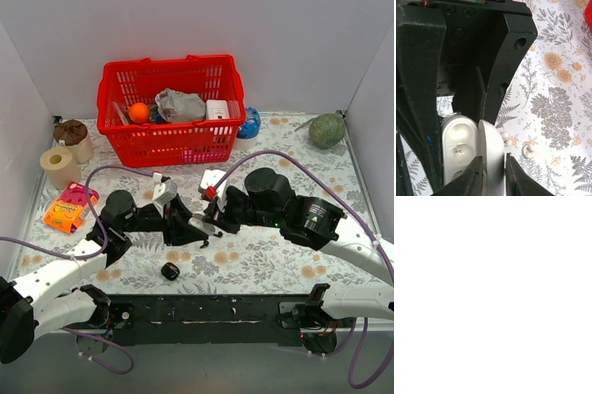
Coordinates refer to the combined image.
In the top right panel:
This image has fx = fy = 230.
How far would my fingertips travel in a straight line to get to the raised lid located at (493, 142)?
0.020 meters
